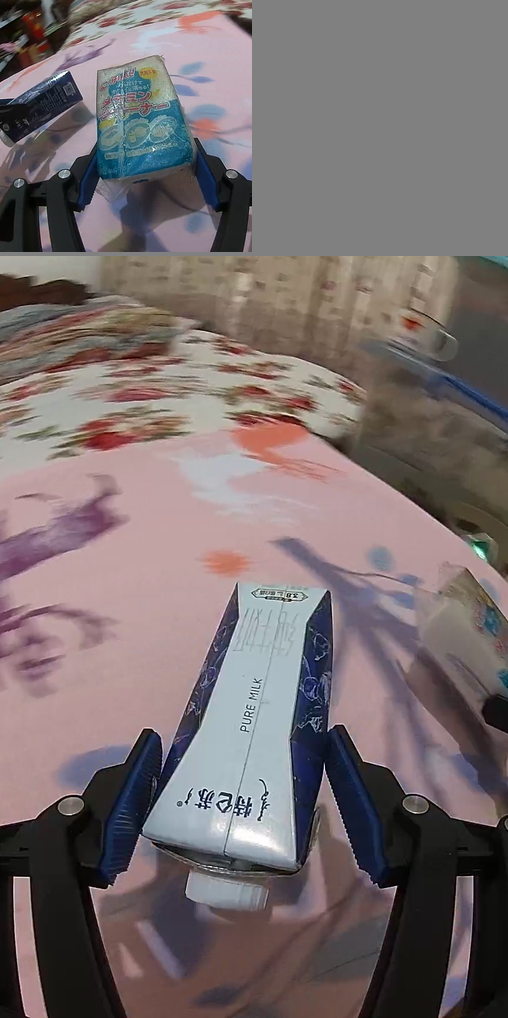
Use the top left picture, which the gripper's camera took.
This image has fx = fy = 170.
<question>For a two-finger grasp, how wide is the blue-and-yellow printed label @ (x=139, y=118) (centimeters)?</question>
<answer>about 5.4 cm</answer>
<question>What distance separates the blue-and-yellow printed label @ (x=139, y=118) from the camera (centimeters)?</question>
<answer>about 9.9 cm</answer>
